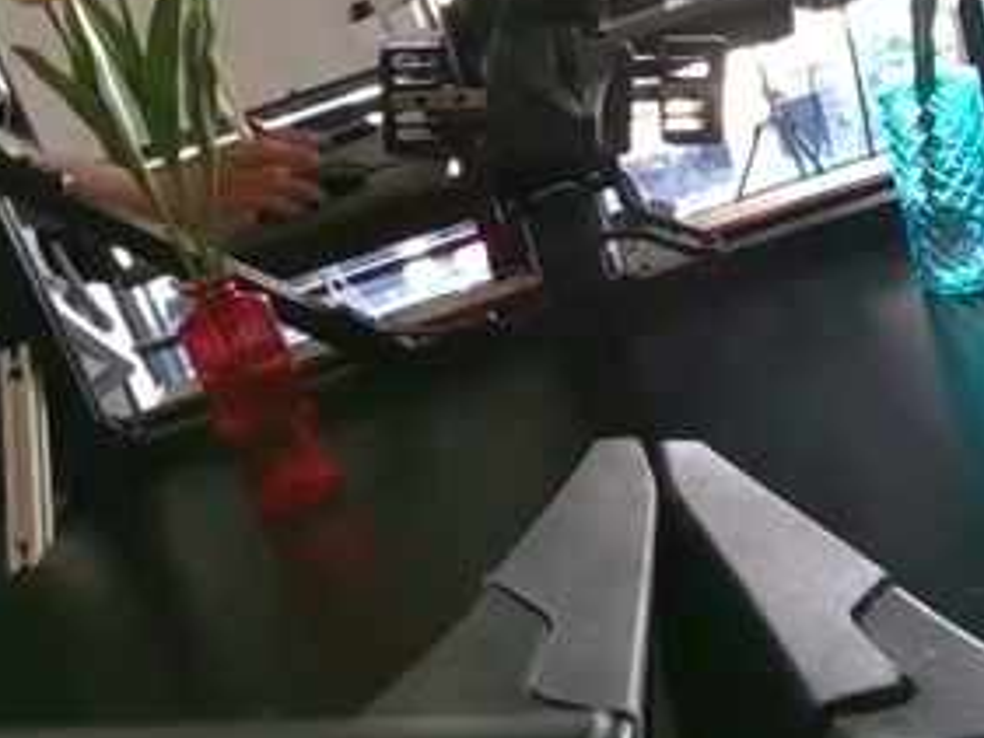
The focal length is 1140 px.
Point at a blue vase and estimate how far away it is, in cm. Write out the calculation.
Location: (936, 141)
Opposite edges: (931, 114), (972, 291)
Size in pixels = sqrt((972 - 931)**2 + (291 - 114)**2) = 182 px
Physical size ~ 10.0 cm
Distance = focal length * physical size / size in pixels = 1140 * 10.0 / 182 = 62.6 cm
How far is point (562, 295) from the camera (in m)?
0.77
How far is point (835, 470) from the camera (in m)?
0.49
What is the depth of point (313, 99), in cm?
319.0
